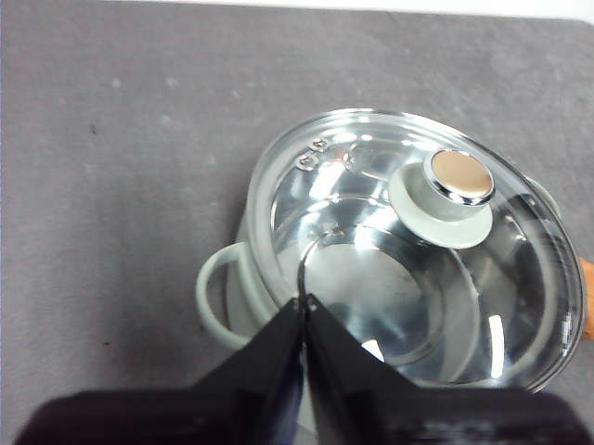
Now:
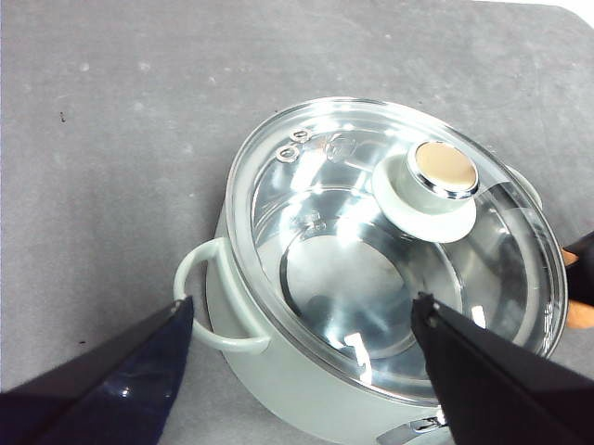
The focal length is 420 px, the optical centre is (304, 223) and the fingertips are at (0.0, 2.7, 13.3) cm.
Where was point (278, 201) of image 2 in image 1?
[298, 209]
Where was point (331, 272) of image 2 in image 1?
[348, 279]
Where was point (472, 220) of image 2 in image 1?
[488, 226]
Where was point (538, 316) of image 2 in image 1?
[556, 324]
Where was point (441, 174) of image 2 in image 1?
[456, 181]
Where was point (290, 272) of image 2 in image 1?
[308, 279]
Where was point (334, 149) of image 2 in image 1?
[352, 159]
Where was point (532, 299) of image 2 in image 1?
[549, 307]
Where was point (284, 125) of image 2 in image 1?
[304, 135]
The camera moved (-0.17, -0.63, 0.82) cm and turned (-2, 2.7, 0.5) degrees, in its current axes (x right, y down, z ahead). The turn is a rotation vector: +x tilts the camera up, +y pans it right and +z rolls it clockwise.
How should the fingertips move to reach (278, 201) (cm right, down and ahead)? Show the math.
In image 1: (298, 209)
Lens distortion: small
With the camera's turn undone = (298, 209) rotated by (2, -2.7, -0.5) degrees = (278, 194)
Shift in y = 194 - 201 = -7 px, too small to triangulate
Depth by eye ≈ 32.9 cm
Right of the camera = (x - centre x) × depth / focal length = (278 - 304) × 32.9 / 420 = -2.0 cm
Down from the camera = (y - centre y) × depth / focal length = (201 - 223) × 32.9 / 420 = -1.7 cm
From the fingertips = (right, down, depth) - fingertips = (-2.0, -1.7, 32.9) - (0.0, 2.7, 13.3) = (-2.0, -4.4, 19.6) cm
Between the fingers? no
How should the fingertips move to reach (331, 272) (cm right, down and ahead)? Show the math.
In image 1: (348, 279)
Lens distortion: small
With the camera's turn undone = (348, 279) rotated by (2, -2.7, -0.5) degrees = (328, 264)
Shift in y = 264 - 272 = -8 px, too small to triangulate
Depth by eye ≈ 38.7 cm
Right of the camera = (x - centre x) × depth / focal length = (331 - 304) × 38.7 / 420 = 2.5 cm
Down from the camera = (y - centre y) × depth / focal length = (272 - 223) × 38.7 / 420 = 4.5 cm
From the fingertips = (right, down, depth) - fingertips = (2.5, 4.5, 38.7) - (0.0, 2.7, 13.3) = (2.5, 1.8, 25.4) cm
Between the fingers? no
